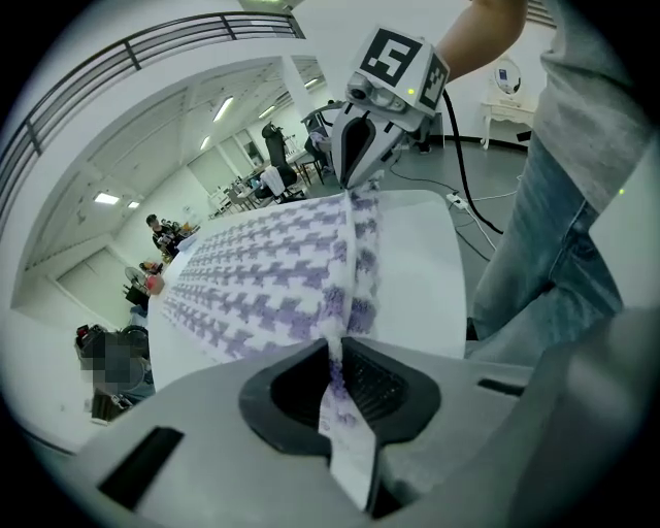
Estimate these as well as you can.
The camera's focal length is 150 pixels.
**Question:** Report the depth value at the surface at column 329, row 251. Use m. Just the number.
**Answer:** 0.209

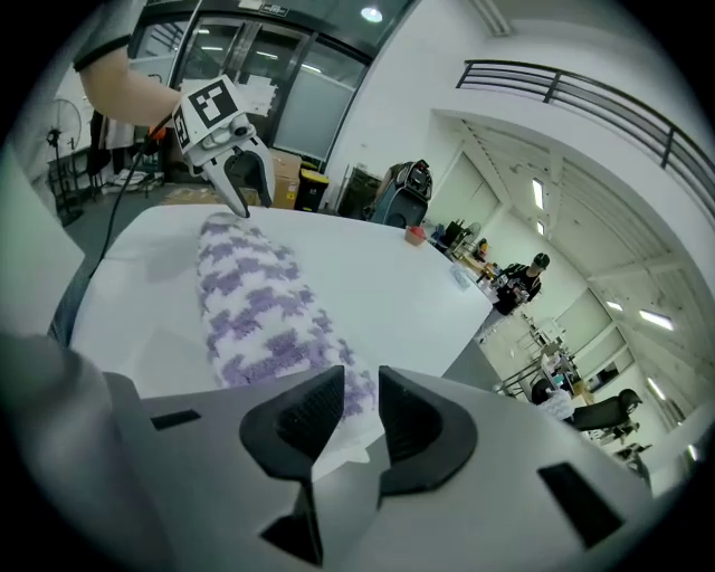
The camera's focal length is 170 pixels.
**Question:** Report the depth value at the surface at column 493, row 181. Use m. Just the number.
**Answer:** 3.675

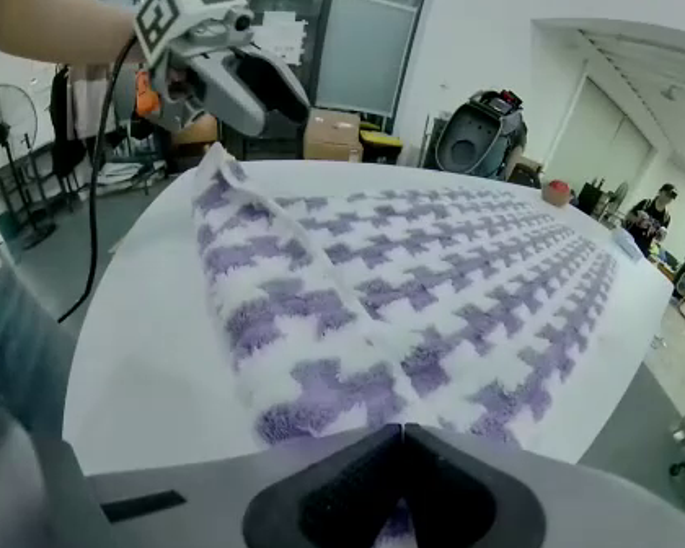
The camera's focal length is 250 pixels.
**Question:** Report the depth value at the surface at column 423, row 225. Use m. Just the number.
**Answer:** 0.276

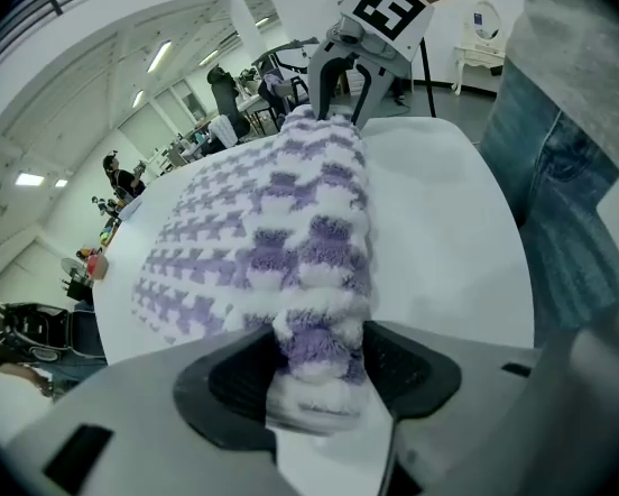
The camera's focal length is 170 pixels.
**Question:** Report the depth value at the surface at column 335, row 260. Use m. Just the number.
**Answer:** 0.116

